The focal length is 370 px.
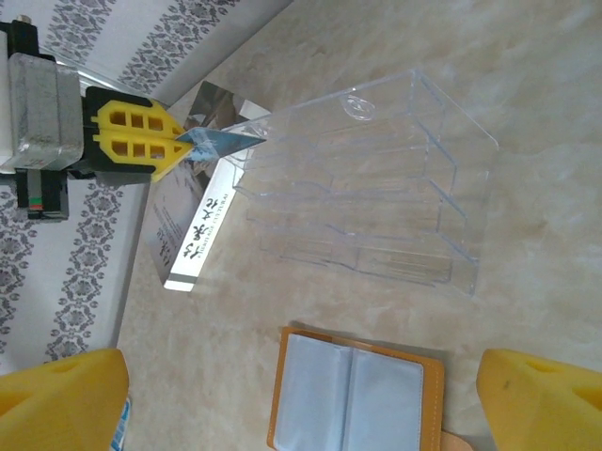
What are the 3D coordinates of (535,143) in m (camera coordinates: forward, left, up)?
(0.221, -0.142, 0.052)

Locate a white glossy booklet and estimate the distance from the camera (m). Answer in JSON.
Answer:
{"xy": [188, 225], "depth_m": 0.482}

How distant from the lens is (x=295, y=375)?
1.017 ft

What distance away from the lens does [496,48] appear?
255mm

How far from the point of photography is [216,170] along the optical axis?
461 mm

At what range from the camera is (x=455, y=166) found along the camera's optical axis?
258 mm

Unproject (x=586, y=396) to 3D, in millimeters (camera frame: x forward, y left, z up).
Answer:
(70, -55, -32)

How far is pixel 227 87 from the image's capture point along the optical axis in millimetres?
593

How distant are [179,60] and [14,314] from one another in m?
0.556

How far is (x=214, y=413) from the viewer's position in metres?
0.407

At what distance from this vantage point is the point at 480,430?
208 millimetres

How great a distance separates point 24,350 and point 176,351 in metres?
0.369

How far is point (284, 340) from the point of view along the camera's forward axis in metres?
0.339

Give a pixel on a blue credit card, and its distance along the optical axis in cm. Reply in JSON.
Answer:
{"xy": [221, 141], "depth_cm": 25.6}

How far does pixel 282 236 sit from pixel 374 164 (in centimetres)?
12.7

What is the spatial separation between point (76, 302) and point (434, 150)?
73.9cm

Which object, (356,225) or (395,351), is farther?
(356,225)

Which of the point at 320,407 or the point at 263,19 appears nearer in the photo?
the point at 320,407

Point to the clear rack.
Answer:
(367, 188)
